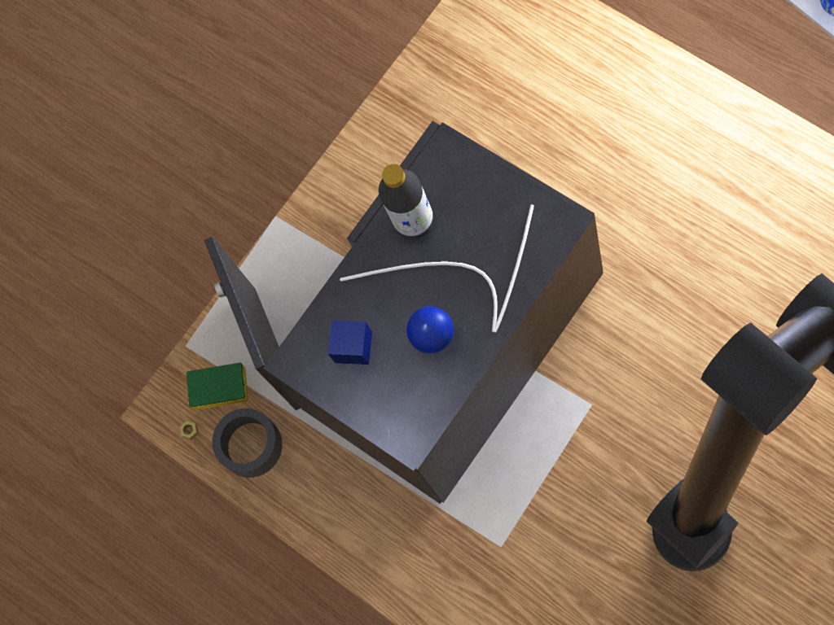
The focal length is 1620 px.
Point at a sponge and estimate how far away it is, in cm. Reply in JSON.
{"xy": [217, 386], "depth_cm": 260.5}
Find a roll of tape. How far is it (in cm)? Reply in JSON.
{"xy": [228, 430], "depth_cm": 258.1}
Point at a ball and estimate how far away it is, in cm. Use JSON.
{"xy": [429, 329], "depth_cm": 226.0}
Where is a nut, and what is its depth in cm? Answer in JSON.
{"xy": [186, 426], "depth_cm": 261.5}
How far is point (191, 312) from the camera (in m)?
3.347
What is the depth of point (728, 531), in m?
2.330
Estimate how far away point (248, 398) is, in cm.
262.0
